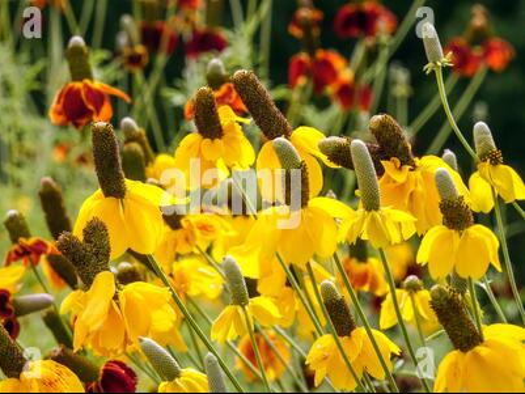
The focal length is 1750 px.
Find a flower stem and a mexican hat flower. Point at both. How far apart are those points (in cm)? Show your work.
Flower stem: pixel (399, 314), depth ≈ 56.2 cm
Mexican hat flower: pixel (122, 200), depth ≈ 57.3 cm
Difference in the image plane ≈ 9.7 cm
Depth difference = 57.3 − 56.2 = 1.1 cm
Total distance = √(difference in the image plane² + depth difference²) = √(9.7² + 1.1²) = 9.8 cm
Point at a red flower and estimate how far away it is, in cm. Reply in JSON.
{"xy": [84, 104], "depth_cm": 73.4}
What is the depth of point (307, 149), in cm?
58.9
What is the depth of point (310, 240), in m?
0.547
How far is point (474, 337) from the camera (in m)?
0.512
